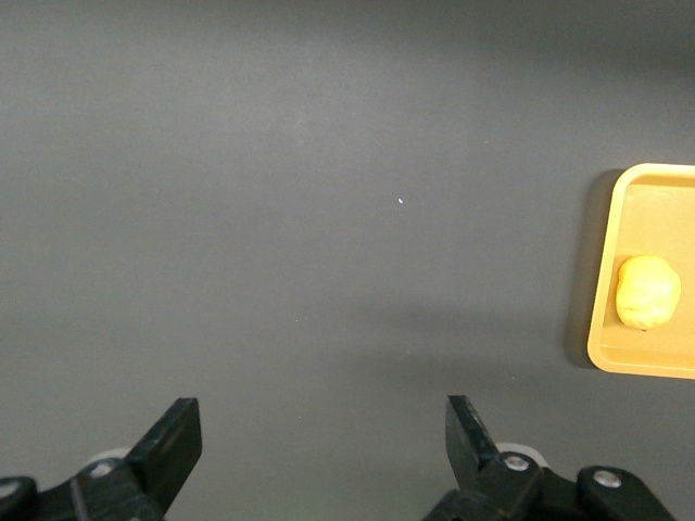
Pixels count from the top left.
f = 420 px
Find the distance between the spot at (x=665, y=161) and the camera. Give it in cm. ~52cm
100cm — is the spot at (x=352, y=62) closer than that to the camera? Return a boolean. true
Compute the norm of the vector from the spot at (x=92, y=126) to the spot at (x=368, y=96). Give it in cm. ~37cm
